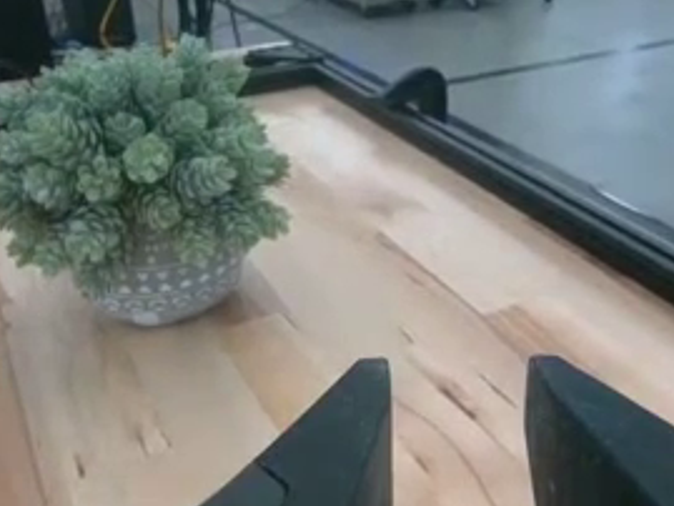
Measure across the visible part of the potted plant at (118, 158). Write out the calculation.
Physical size ~ 13.9 cm
Edge pixels: (70, 55), (191, 313)
Size in pixels = sqrt((191 - 70)**2 + (313 - 55)**2) = 285 px
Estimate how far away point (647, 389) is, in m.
0.382
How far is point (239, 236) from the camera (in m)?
0.395
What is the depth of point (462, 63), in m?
3.717
